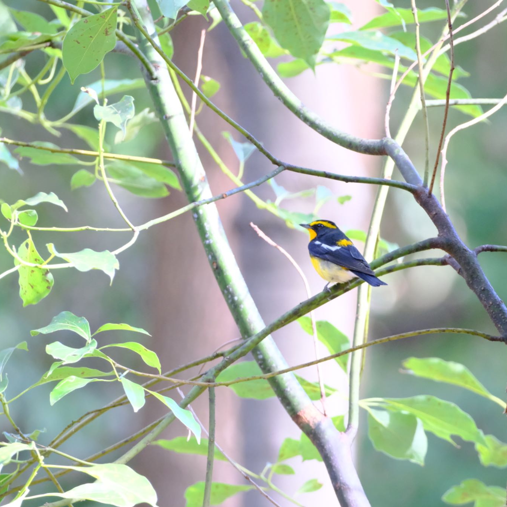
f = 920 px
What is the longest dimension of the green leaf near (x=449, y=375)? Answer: ~5.1 inches
